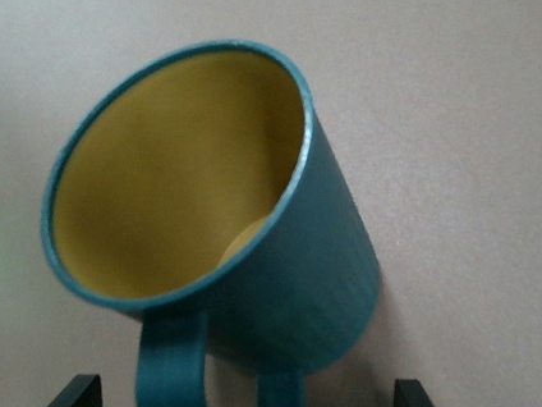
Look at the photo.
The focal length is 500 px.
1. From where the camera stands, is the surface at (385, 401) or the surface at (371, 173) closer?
the surface at (385, 401)
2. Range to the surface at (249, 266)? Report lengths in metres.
approx. 0.107 meters
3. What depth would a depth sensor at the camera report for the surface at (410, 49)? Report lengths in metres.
approx. 0.249 meters
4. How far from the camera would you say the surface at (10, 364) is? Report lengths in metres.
approx. 0.242 meters
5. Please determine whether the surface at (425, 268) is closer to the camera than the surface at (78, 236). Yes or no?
no
